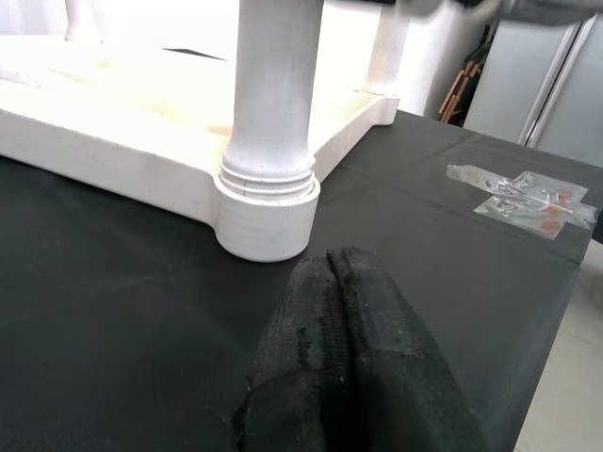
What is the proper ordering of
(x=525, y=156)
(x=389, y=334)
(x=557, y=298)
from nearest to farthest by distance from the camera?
(x=389, y=334)
(x=557, y=298)
(x=525, y=156)

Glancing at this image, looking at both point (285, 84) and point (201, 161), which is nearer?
point (285, 84)

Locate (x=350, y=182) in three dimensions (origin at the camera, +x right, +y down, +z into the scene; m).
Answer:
(0.042, -0.040, 0.354)

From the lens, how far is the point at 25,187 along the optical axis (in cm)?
26.9

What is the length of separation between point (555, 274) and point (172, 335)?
9.64 inches

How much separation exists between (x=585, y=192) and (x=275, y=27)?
0.391 metres

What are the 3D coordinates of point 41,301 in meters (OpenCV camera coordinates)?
(-0.126, 0.037, 0.181)

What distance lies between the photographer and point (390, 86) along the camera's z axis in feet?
1.616

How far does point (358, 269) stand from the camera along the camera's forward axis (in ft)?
0.262

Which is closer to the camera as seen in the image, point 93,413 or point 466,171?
point 93,413

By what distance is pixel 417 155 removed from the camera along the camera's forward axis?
0.448 metres

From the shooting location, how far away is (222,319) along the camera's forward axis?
18.4cm

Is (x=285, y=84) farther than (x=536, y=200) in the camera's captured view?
No

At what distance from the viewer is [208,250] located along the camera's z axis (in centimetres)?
23.0

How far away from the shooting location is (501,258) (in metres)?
0.267

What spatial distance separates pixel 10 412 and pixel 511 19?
0.862 ft

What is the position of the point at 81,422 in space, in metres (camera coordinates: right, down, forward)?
(-0.080, 0.071, 0.135)

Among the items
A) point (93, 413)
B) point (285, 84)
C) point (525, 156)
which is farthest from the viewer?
point (525, 156)

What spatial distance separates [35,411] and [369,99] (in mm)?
453

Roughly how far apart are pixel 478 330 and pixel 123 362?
0.172m

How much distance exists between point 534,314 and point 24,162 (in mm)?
369

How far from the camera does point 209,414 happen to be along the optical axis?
14.3 centimetres

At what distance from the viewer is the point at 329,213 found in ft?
0.971
